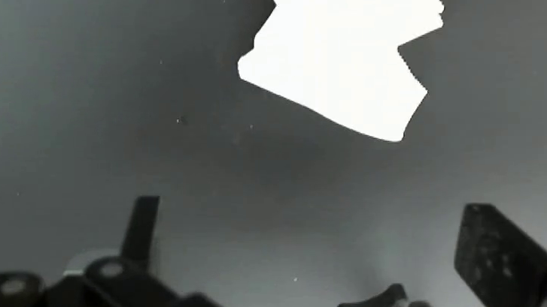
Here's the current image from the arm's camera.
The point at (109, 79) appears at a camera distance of 40.5cm.
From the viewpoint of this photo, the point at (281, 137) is 45.1cm away.
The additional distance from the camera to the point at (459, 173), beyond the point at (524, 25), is 7.4cm.
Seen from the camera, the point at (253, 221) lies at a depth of 50.2cm.
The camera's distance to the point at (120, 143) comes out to 43.9cm.
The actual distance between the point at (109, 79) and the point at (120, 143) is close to 5.8cm.
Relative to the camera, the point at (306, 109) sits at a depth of 43.8cm.
